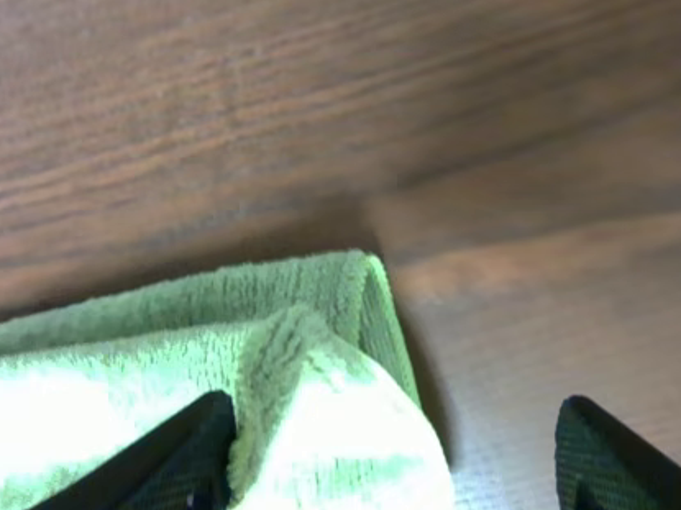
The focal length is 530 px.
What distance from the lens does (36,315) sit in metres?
0.212

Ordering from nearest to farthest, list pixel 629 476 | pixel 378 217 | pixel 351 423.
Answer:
pixel 629 476, pixel 351 423, pixel 378 217

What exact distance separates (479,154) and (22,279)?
179 mm

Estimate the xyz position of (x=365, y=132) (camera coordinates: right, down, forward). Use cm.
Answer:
(0.9, -4.4, 18.9)

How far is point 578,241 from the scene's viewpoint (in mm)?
172

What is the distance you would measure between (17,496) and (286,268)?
0.416 feet

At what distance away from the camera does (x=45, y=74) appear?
0.217m

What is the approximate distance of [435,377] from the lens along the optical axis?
7.13 inches

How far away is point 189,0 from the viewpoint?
0.673 ft

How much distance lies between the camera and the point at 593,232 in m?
0.171

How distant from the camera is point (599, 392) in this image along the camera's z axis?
0.555ft

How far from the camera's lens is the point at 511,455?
0.175 m

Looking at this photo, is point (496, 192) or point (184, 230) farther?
point (184, 230)

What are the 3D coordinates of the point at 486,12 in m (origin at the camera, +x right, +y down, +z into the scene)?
(0.052, -0.086, 0.181)

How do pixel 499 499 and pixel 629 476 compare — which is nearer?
pixel 629 476

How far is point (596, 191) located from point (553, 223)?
1.8 cm

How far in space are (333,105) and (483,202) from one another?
0.209 feet

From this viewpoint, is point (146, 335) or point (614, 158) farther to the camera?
point (146, 335)

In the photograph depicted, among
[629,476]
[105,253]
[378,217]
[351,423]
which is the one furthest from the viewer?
[105,253]

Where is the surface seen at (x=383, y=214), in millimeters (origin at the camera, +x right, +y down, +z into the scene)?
(15, -14, 187)

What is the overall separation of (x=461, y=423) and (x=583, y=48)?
13.5 cm

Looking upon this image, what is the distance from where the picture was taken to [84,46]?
0.701 feet

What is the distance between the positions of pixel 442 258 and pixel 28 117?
169mm
